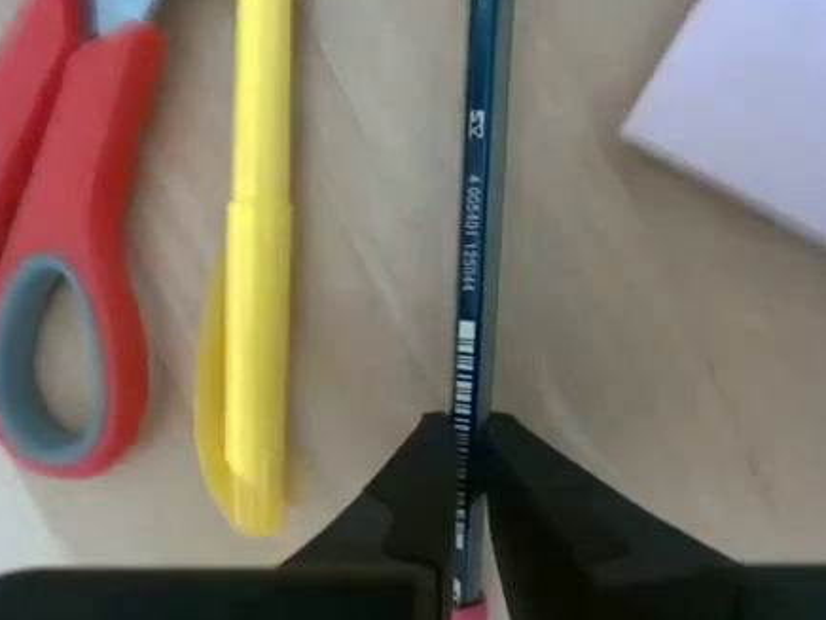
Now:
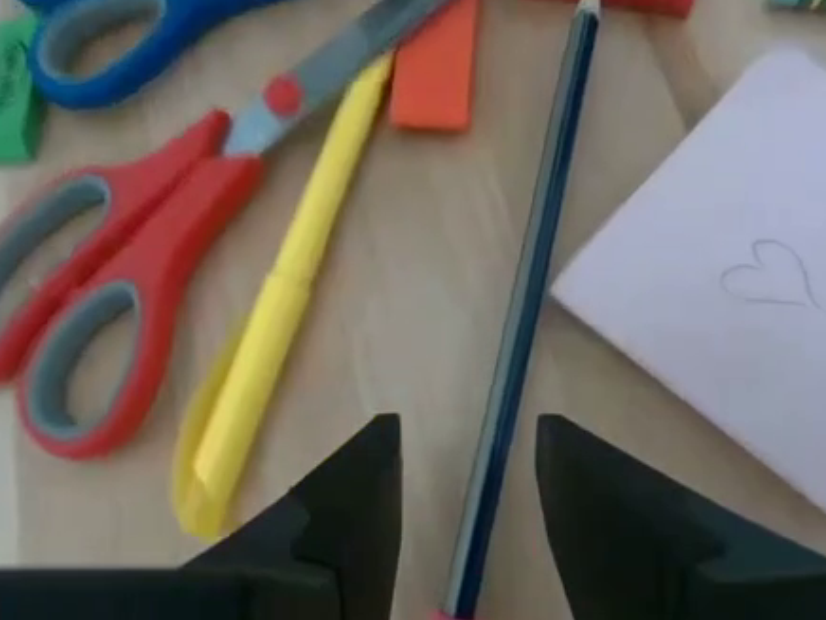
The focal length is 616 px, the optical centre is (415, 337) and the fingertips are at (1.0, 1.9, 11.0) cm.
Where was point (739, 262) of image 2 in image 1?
out of view
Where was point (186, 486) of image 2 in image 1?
[227, 485]
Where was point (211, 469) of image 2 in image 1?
[249, 462]
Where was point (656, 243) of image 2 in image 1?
[770, 33]
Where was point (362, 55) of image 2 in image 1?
out of view
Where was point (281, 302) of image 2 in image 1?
[259, 237]
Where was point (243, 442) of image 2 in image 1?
[273, 419]
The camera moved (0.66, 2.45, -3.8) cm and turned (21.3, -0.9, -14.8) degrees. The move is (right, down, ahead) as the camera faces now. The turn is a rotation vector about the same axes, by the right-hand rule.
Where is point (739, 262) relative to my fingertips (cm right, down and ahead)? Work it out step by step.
In image 1: out of view, so can't triangulate
Depth ~ 12.7 cm
Right of the camera = (x - centre x) * depth / focal length = (739 - 415) * 12.7 / 616 = 6.7 cm
Down from the camera = (y - centre y) * depth / focal length = (262 - 337) * 12.7 / 616 = -1.5 cm
From the fingertips = (right, down, depth) - fingertips = (6.7, -1.5, 12.7) - (1.0, 1.9, 11.0) = (5.7, -3.4, 1.7) cm
Between the fingers? no
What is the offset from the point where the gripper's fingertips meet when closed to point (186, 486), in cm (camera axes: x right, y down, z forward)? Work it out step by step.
In image 1: (227, 485)
Lens distortion: small
With the camera's turn undone = (227, 485) rotated by (-21.3, 0.9, 14.8) degrees = (139, 694)
Shift in y = 694 - 486 = 208 px
Pixels from centre = 694 - 337 = 357 px
Depth = (focal length * move down - pixels from centre * move ahead) / shift = (616 * 2.45 - 357 * (-3.8)) / 208 = (1509.2 - (-1356.6)) / 208 = 2865.8 / 208 = 13.8 cm
Right of the camera = (x - centre x) * depth / focal length = (186 - 415) * 13.8 / 616 = -5.1 cm
Down from the camera = (y - centre y) * depth / focal length = (486 - 337) * 13.8 / 616 = 3.3 cm
From the fingertips = (right, down, depth) - fingertips = (-5.1, 3.3, 13.8) - (1.0, 1.9, 11.0) = (-6.1, 1.4, 2.8) cm
Between the fingers? no
